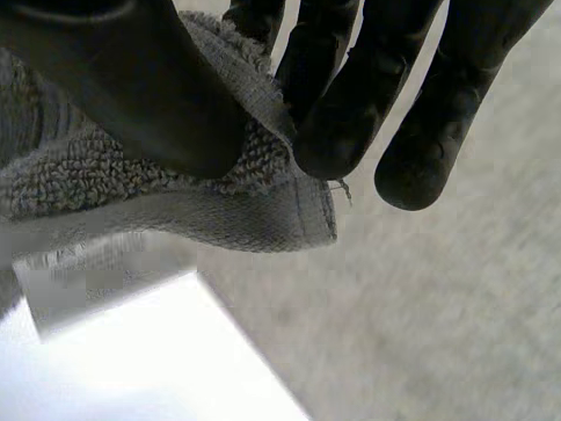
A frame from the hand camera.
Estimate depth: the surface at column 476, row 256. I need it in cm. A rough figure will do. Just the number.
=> 56
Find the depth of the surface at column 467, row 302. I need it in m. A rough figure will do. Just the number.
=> 0.57
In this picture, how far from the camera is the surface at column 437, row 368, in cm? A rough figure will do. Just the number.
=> 58
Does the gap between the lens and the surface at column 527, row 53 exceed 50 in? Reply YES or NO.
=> NO.
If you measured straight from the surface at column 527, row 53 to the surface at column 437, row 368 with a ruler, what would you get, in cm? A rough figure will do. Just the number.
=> 39
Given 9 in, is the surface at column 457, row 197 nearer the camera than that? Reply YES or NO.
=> NO.
